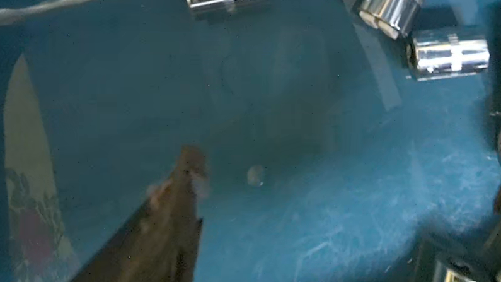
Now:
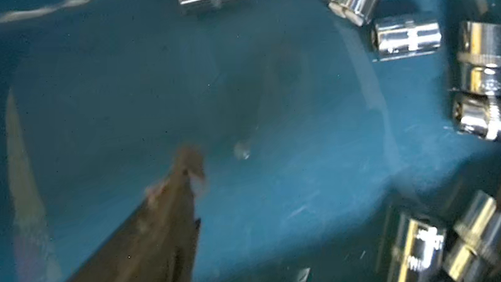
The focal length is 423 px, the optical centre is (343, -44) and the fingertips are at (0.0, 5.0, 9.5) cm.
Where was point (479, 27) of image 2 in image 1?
out of view
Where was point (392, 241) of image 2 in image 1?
out of view
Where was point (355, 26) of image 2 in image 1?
[389, 39]
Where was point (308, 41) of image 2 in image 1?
[334, 55]
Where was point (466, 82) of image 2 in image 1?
out of view
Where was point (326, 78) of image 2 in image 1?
[353, 97]
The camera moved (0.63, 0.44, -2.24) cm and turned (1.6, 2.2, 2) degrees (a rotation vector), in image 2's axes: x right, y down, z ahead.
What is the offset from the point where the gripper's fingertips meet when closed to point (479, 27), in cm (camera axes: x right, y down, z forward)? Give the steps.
Match in image 1: out of view, so can't triangulate
Estimated depth ≈ 16.3 cm
Right of the camera ≈ 5.2 cm
Down from the camera ≈ 2.5 cm
From the fingertips = (right, down, depth) − fingertips = (5.2, 2.5, 16.3) − (0.0, 5.0, 9.5) = (5.2, -2.5, 6.8) cm
Between the fingers? no
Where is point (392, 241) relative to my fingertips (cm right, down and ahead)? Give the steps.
Match in image 1: out of view, so can't triangulate
Estimated depth ≈ 15.7 cm
Right of the camera ≈ 1.8 cm
Down from the camera ≈ 9.9 cm
From the fingertips = (right, down, depth) − fingertips = (1.8, 9.9, 15.7) − (0.0, 5.0, 9.5) = (1.8, 4.9, 6.2) cm
Between the fingers? no
